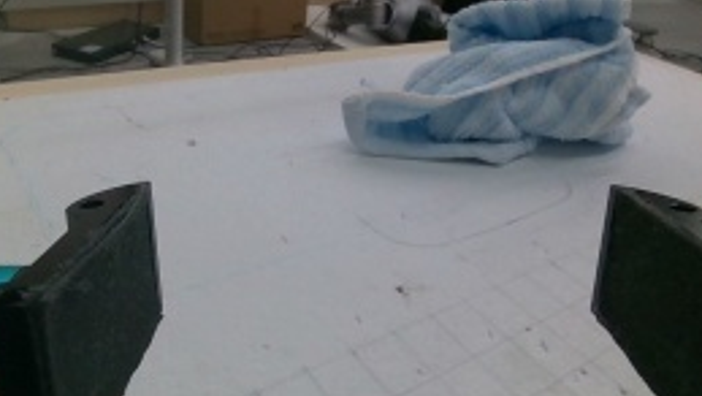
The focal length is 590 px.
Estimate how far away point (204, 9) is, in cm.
229.6
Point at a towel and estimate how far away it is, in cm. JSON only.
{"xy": [513, 80], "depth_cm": 33.7}
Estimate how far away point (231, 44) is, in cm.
241.4
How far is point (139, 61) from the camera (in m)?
2.116
